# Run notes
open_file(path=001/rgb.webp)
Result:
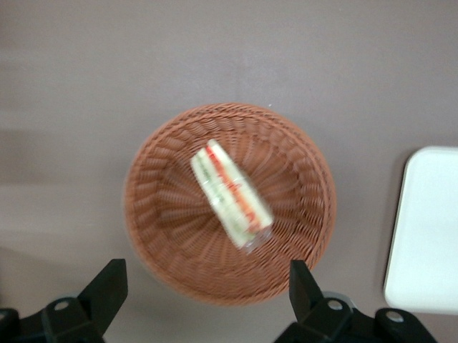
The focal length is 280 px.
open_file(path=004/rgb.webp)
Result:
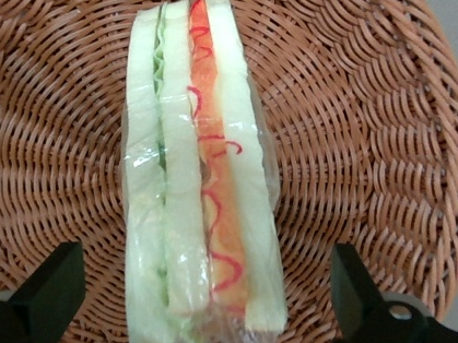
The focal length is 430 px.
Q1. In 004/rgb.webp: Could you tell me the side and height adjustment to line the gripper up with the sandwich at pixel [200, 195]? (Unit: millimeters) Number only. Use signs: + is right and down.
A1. (-2, -30)

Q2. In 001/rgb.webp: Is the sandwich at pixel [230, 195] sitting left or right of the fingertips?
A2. right

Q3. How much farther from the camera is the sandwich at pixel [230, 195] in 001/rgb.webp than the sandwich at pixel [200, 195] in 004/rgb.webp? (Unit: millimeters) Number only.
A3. 193

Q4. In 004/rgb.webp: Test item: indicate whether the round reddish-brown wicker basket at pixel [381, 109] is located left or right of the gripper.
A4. right

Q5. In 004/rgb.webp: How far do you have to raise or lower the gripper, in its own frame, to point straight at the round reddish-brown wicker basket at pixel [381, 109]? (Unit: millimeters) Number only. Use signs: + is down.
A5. -45

